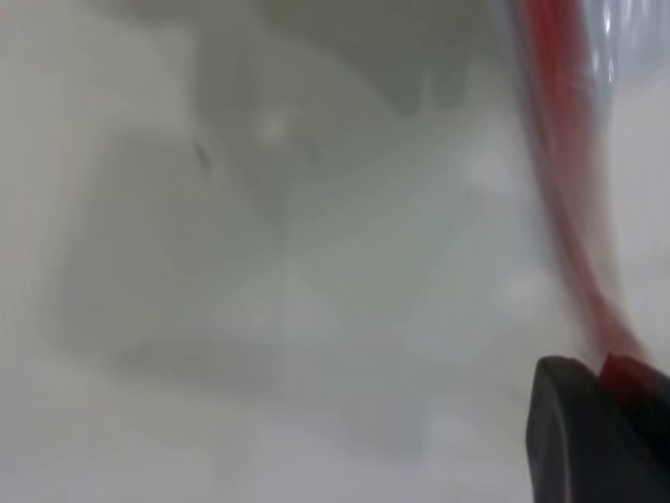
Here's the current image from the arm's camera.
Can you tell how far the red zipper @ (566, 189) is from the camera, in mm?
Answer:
About 206mm
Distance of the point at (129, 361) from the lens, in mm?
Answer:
About 199mm
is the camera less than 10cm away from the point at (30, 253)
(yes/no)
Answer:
No
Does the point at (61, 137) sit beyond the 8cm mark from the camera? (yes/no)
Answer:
Yes
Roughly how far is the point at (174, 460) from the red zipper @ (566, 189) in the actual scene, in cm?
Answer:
About 15.7cm
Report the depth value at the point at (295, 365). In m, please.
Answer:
About 0.211m
